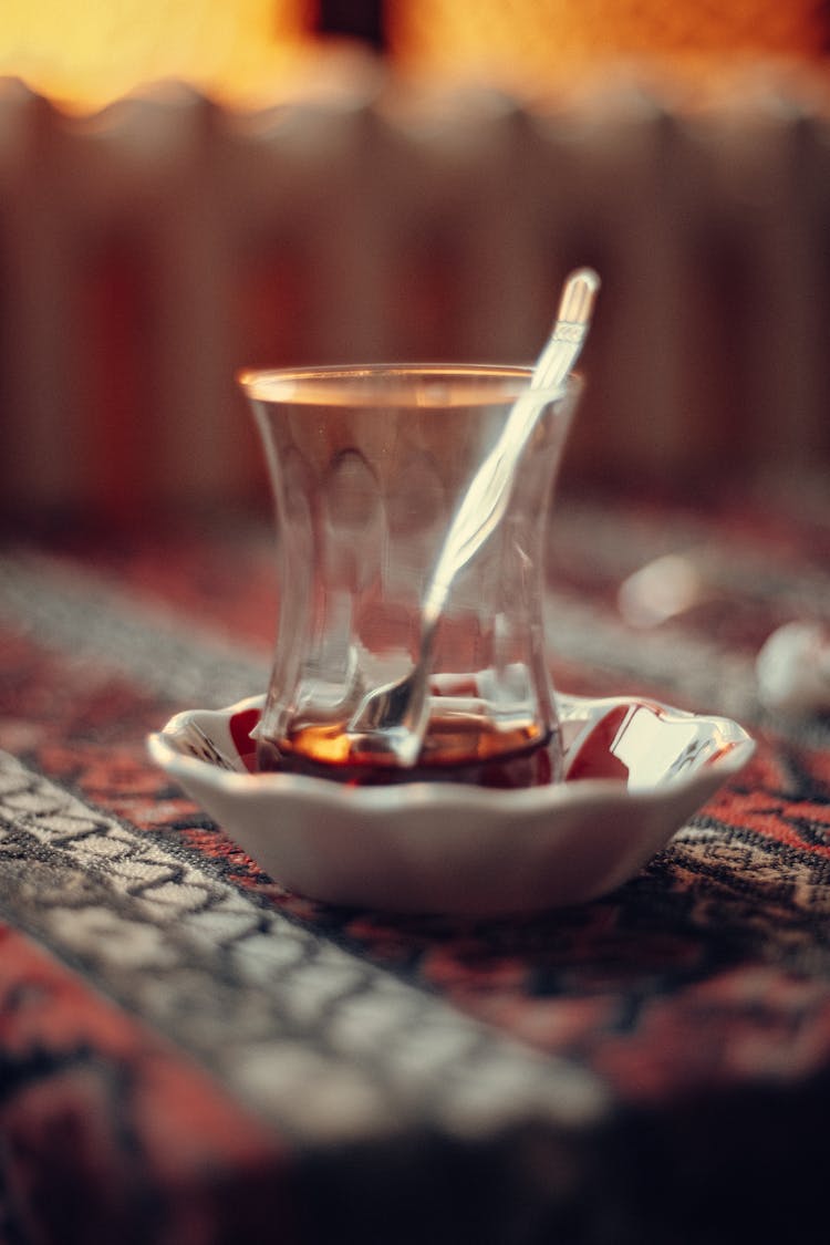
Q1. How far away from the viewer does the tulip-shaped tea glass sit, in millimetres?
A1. 397

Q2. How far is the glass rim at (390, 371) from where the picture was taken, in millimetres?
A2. 416

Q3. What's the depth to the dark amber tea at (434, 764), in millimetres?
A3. 382

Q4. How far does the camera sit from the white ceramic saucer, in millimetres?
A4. 360

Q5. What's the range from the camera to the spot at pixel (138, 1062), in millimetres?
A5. 335

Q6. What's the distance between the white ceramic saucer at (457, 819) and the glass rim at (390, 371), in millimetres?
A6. 100

